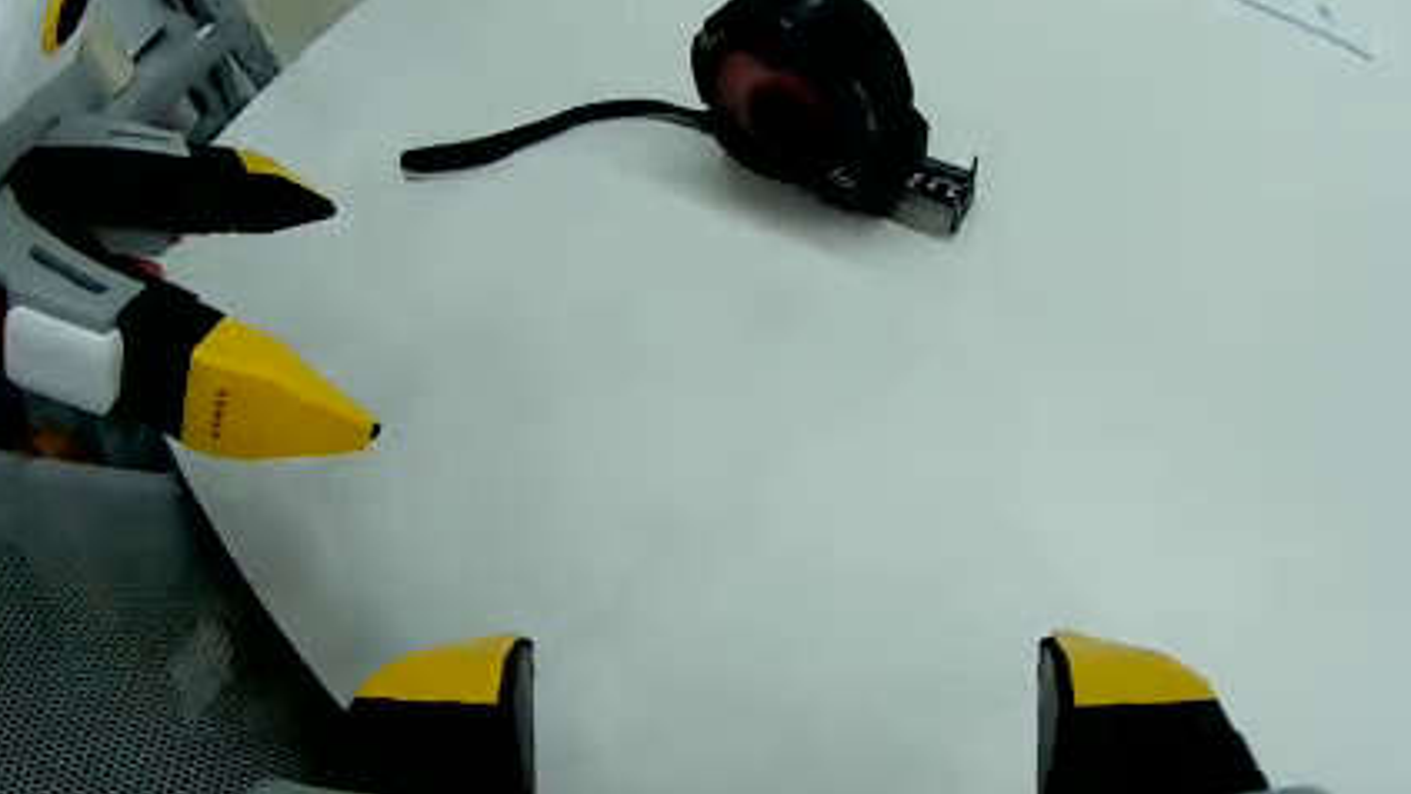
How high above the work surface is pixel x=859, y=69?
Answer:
Approx. 6.7 cm
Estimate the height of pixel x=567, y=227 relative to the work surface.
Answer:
Approx. 0.0 cm
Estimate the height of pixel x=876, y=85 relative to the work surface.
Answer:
Approx. 6.1 cm
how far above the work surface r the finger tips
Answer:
Approx. 8.0 cm
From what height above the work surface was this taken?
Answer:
Approx. 21.8 cm
